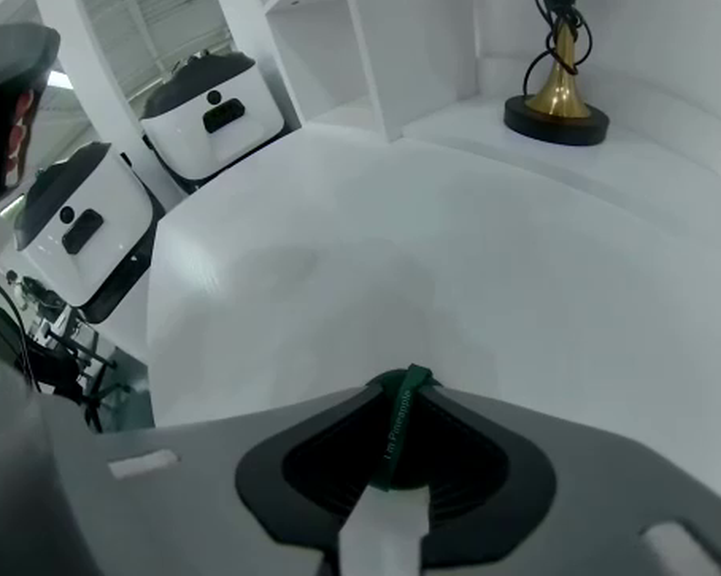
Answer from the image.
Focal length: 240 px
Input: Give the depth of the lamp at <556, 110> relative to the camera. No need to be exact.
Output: 163 mm
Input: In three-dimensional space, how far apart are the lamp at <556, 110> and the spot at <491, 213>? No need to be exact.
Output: 168 mm
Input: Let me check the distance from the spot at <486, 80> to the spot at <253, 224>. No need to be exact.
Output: 428 mm
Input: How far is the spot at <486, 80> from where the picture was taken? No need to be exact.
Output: 281 mm
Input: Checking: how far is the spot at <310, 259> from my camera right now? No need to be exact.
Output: 196 mm
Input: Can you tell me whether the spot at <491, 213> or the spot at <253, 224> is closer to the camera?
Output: the spot at <491, 213>
